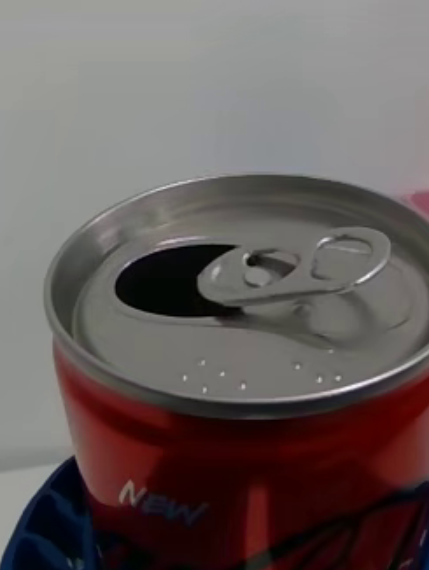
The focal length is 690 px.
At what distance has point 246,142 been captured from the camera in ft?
1.587

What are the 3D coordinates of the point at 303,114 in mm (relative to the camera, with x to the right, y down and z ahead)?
(65, -125, 492)

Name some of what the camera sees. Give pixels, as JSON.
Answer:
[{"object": "can", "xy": [258, 434]}]

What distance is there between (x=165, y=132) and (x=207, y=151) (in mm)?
34

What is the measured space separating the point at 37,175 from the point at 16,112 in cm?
4.1

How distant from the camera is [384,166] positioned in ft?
1.774

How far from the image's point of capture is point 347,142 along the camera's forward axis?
0.517 meters

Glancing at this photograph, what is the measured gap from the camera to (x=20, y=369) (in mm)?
489

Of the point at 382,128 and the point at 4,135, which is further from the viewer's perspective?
the point at 382,128

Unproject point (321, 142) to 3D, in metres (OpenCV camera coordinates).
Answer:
(0.081, -0.108, 0.508)

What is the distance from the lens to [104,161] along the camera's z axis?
450 millimetres

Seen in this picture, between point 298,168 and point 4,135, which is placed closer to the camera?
point 4,135

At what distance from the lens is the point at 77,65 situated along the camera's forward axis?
16.50 inches

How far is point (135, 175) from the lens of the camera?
1.519 ft

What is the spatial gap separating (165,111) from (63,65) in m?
0.071

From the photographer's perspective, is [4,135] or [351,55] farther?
[351,55]

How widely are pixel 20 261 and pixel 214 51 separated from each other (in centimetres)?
18.7

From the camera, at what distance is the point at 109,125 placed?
0.441 meters
